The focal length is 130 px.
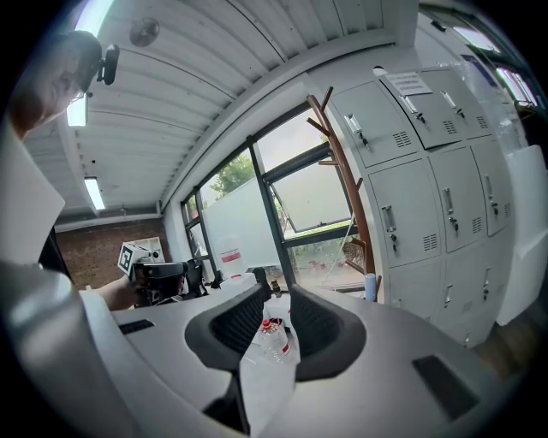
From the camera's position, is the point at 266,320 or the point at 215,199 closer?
the point at 266,320

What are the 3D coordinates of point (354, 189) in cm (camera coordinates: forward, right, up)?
(37.2, 25.3, 10.4)

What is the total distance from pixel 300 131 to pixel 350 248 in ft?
4.97

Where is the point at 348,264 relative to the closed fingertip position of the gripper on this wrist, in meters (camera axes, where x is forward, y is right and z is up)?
(0.331, 0.285, -0.111)

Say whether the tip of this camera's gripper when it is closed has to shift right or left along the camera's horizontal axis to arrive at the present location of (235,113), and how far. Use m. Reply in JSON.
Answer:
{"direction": "left", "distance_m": 0.485}

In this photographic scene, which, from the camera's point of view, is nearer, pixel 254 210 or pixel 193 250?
pixel 254 210

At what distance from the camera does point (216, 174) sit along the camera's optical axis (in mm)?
2220

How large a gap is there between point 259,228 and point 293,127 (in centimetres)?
142.1

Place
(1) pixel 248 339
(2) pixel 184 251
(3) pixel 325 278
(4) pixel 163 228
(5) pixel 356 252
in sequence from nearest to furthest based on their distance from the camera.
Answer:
(1) pixel 248 339 → (5) pixel 356 252 → (3) pixel 325 278 → (2) pixel 184 251 → (4) pixel 163 228

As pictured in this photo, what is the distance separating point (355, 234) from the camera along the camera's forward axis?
1.20m

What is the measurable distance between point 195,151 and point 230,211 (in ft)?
3.83

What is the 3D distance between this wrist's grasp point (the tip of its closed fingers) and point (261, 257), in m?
1.77

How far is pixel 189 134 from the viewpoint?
5.111ft

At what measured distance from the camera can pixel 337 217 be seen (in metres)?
1.44

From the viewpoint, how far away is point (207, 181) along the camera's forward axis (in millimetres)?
2407

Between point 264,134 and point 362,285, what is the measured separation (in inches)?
89.12

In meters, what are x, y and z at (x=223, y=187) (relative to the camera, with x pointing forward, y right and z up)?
(2.165, -0.916, 0.604)

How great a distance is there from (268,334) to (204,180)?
9.055 feet

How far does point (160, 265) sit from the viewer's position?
22.4cm

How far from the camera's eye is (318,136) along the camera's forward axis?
1.28 m

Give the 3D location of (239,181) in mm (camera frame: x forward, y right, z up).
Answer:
(1953, -571, 632)

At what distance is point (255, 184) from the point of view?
5.663 feet

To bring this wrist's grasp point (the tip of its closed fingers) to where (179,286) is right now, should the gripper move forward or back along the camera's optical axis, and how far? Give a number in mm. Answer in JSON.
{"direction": "forward", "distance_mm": 156}

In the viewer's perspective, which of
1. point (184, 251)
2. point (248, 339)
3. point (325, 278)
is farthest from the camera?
point (184, 251)

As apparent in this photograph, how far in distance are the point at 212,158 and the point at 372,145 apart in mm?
2187

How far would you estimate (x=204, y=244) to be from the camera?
2.72 meters

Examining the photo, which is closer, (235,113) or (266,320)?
(266,320)
